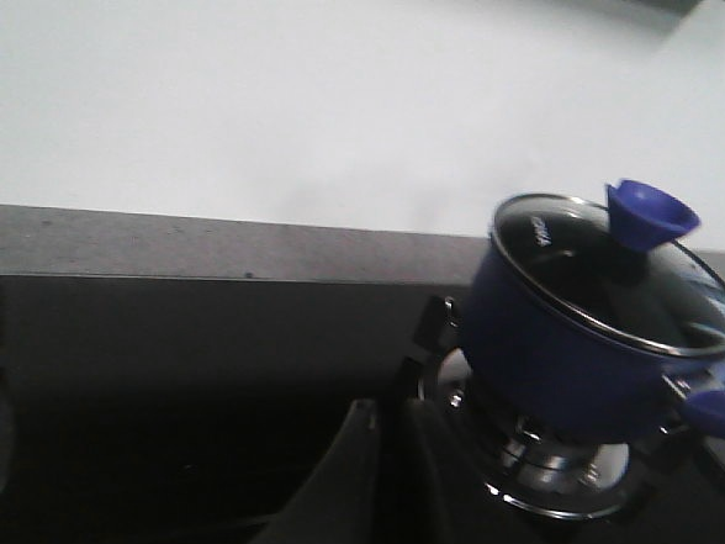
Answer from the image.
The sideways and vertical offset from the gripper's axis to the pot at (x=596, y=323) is 11 cm to the right and 7 cm down.
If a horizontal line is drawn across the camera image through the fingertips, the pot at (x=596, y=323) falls above it.
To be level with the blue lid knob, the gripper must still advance 24 cm.
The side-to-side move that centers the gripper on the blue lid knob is 15 cm to the right.
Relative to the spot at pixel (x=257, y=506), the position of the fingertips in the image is higher.
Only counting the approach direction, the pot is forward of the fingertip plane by 19 cm.
